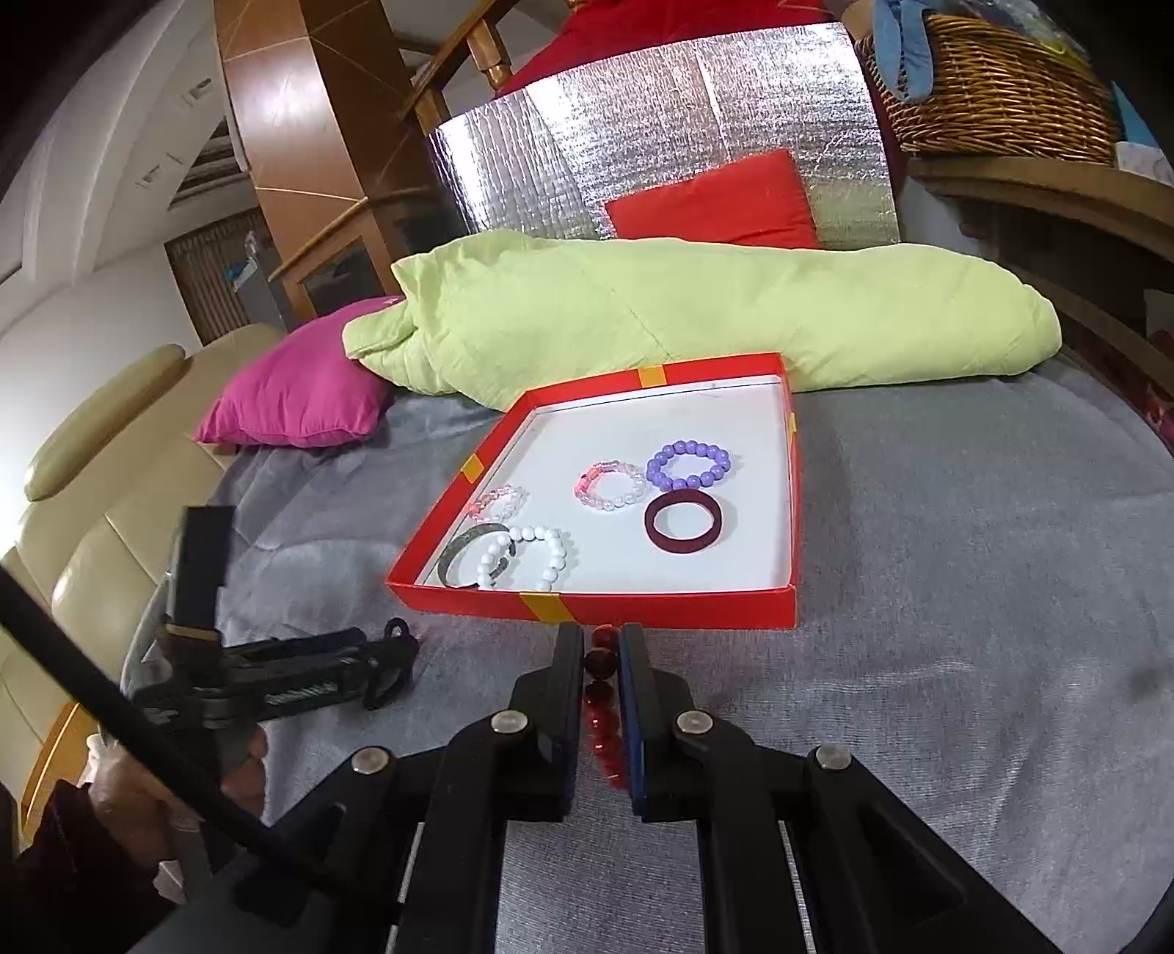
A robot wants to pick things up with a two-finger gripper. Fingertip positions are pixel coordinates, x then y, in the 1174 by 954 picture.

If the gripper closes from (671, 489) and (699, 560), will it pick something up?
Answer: No

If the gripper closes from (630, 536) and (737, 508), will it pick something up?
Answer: Yes

